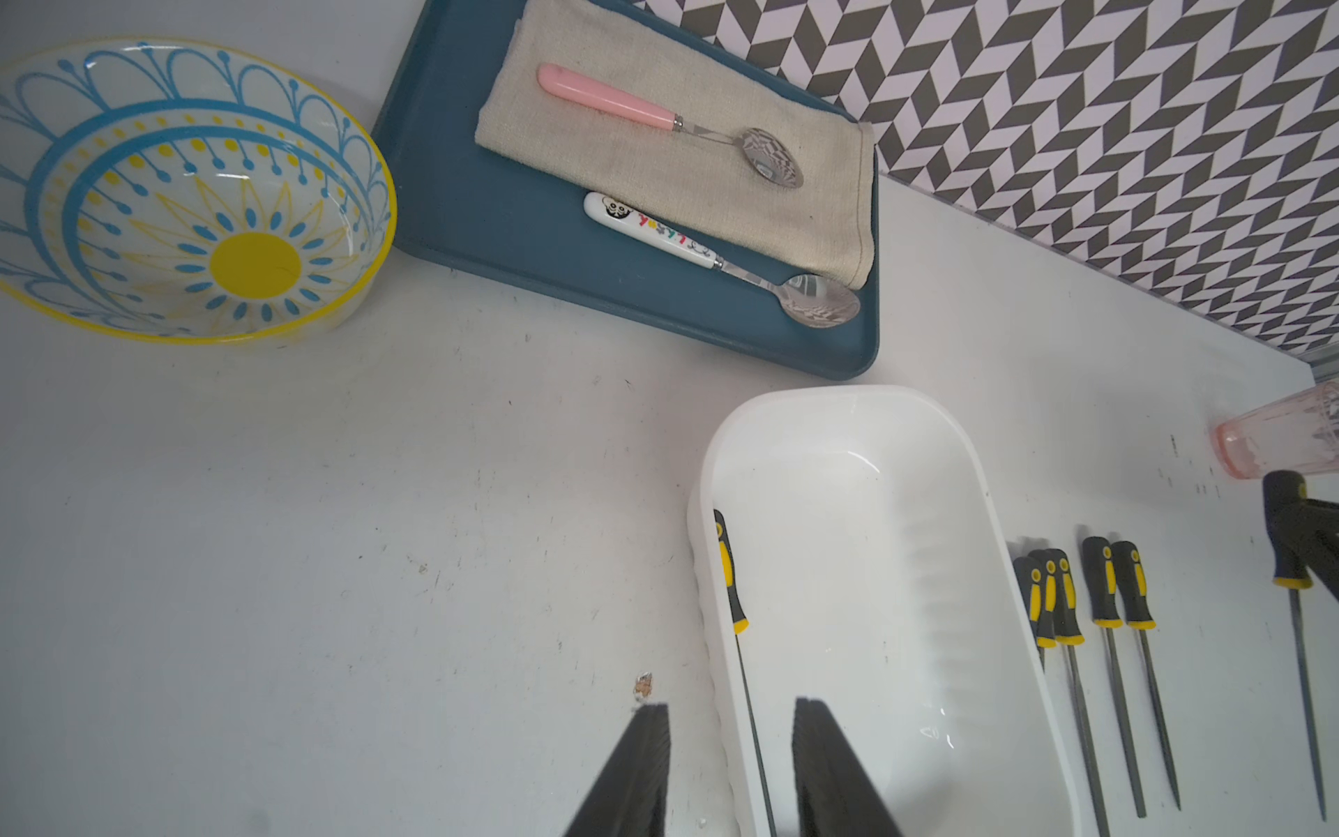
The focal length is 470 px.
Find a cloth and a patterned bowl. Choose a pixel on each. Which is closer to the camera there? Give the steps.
Cloth: at (690, 181), depth ≈ 32.1 cm
Patterned bowl: at (197, 193), depth ≈ 22.4 cm
Compare the depths: 22.4 < 32.1
Answer: patterned bowl
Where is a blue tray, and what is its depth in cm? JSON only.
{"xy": [467, 193], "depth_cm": 27.9}
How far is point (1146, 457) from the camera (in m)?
0.45
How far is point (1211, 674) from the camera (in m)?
0.39
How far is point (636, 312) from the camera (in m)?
0.29
